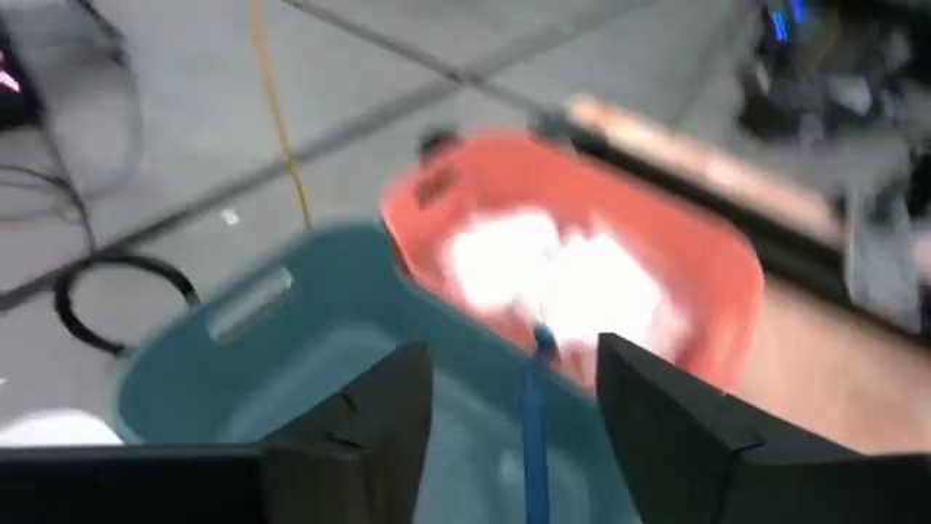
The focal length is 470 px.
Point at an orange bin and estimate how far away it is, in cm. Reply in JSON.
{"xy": [728, 293], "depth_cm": 27.3}
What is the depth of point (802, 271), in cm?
37.5
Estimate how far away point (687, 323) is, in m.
0.278
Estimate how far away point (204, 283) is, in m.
1.320
